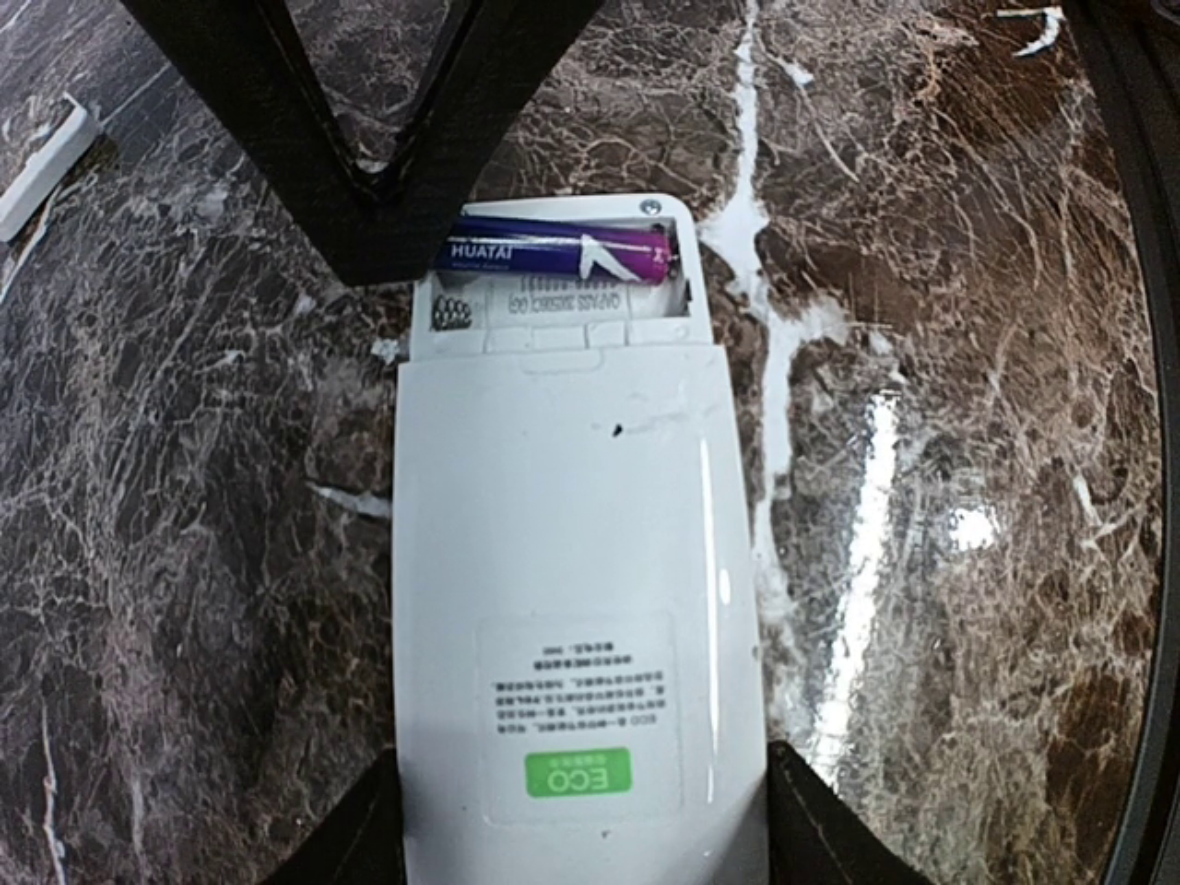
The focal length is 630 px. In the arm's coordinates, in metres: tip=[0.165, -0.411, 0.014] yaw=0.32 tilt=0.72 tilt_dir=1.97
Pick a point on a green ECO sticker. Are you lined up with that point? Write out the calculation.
Green ECO sticker: at (583, 773)
Spot straight below the gripper: (589, 780)
Error right in the image ≈ 0.000 m
Error up in the image ≈ 0.004 m
Image right, in the arm's axes = (cos(yaw), sin(yaw)) = (cos(0.32), sin(0.32)) = (0.949, 0.315)
Image up, in the arm's axes = (-sin(yaw), cos(yaw)) = (-0.315, 0.949)
Move = error right · image right + error up · image up = 0.000 · (0.949, 0.315) + 0.004 · (-0.315, 0.949) = (-0.001, 0.004) m
Goal = tip + move = (0.165, -0.411) + (-0.001, 0.004) = (0.164, -0.407) m
Distance to move = √((-0.001)² + 0.004²) = 0.004 m
Lined up (within 0.02 m)? 0.004 < 0.02, so yes
